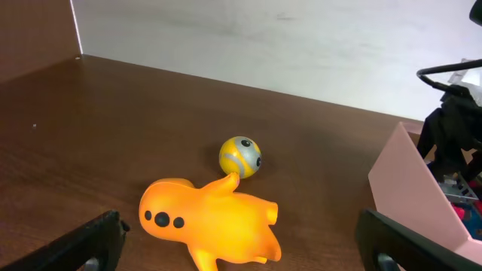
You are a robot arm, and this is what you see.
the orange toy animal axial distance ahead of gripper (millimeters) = 88
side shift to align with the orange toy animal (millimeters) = left 26
